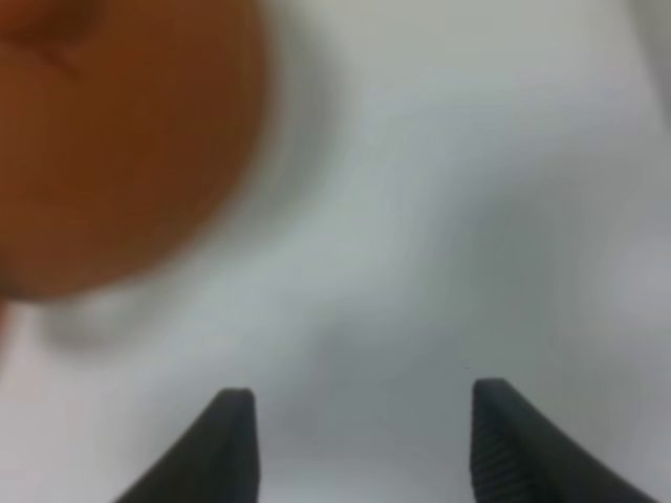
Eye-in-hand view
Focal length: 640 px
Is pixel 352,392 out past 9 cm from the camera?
Yes
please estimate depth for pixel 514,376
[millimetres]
229 mm
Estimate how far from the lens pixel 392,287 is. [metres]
0.206 m
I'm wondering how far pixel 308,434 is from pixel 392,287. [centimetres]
5.3 cm
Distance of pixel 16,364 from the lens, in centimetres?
16.5 cm
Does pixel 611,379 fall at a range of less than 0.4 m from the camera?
Yes
